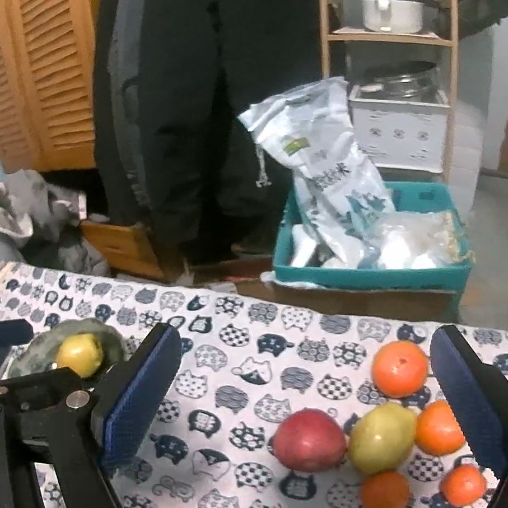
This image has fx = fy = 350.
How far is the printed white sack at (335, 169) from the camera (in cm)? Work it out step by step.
Physical span ≈ 29.5 cm
Opposite edges: (287, 91), (370, 226)
Span in the image = sqrt((370 - 287)^2 + (226 - 91)^2) = 158 px
Depth = focal length * physical span / span in the image = 350 * 29.5 / 158 = 65.3 cm
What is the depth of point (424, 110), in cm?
68.2
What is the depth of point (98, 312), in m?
0.504
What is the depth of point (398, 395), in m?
0.353
